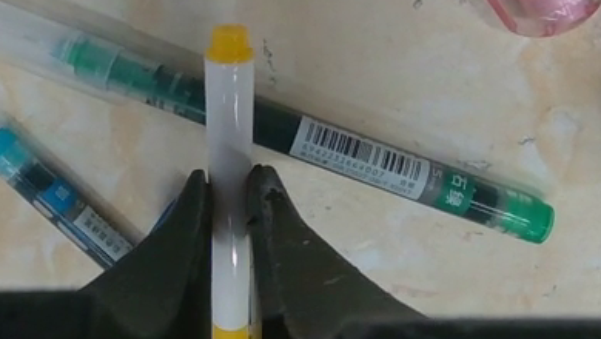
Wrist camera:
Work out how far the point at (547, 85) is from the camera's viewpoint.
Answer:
The depth is 143 mm.
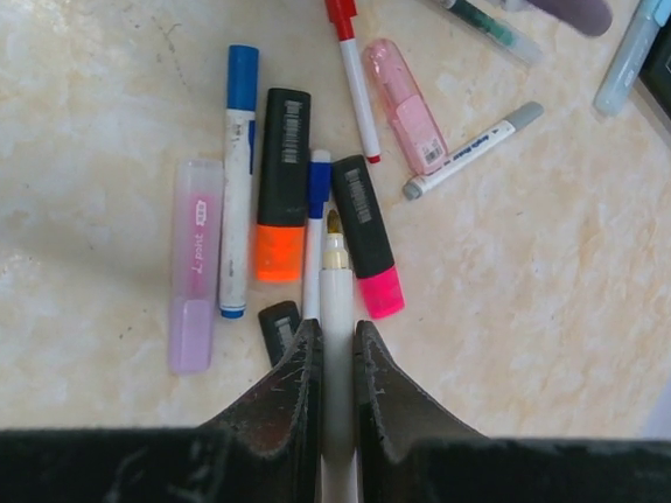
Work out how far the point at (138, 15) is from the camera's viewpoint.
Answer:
The depth is 241 mm.
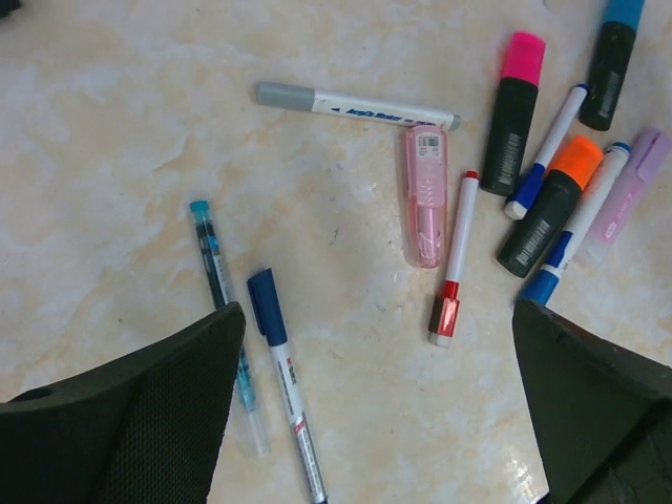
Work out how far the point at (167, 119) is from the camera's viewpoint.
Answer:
The depth is 248 mm.
